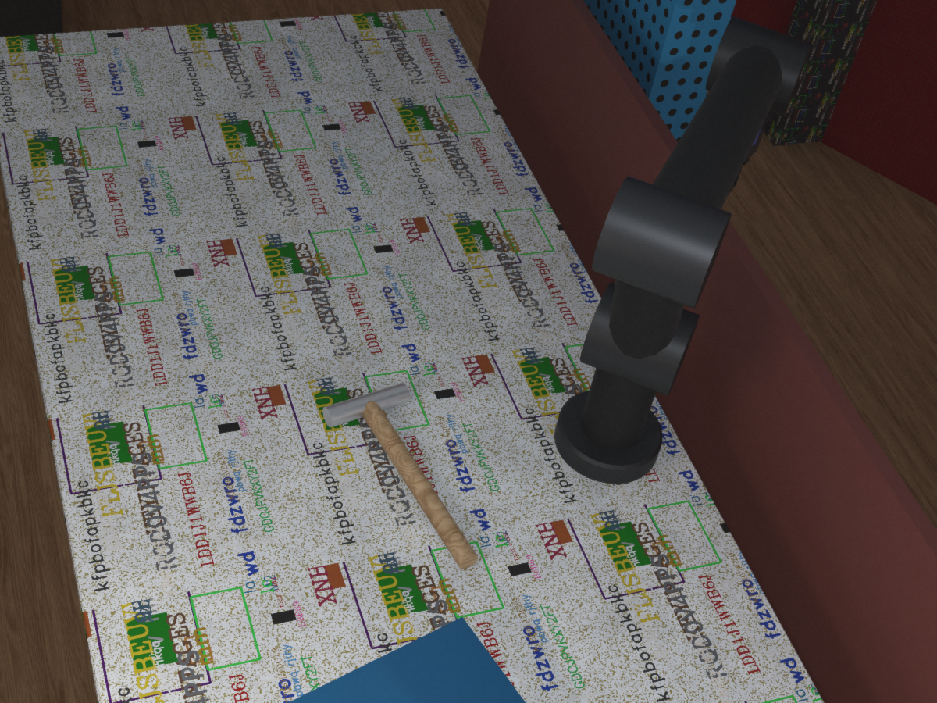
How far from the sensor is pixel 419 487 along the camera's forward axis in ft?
5.623

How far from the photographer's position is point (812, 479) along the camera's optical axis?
1745 millimetres

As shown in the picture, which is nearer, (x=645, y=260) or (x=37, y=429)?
(x=645, y=260)

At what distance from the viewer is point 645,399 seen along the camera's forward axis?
1724 millimetres

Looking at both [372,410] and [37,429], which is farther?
[37,429]

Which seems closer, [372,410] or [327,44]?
[372,410]

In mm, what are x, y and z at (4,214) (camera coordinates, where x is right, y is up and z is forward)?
(-1009, 298, 3118)

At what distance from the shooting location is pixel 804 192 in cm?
358.3

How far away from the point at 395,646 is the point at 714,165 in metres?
0.632

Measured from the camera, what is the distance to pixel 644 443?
1.800 m

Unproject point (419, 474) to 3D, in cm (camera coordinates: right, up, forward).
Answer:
(-5.9, -14.8, 172.6)

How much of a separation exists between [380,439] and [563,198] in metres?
0.726

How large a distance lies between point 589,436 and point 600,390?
0.080 meters

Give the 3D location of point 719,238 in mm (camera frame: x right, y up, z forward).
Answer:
(246, 111, 1407)

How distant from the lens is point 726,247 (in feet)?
6.113

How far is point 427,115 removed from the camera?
7.446 feet

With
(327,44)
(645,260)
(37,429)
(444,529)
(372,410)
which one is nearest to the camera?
(645,260)

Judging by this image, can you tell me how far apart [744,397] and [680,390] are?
7.04 inches

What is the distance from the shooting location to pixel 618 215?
4.659ft

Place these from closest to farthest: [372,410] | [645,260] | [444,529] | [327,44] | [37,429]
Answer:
[645,260] → [444,529] → [372,410] → [327,44] → [37,429]

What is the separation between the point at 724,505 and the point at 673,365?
0.396 meters

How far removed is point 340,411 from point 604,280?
0.615m

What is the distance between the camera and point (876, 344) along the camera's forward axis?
3.228 m
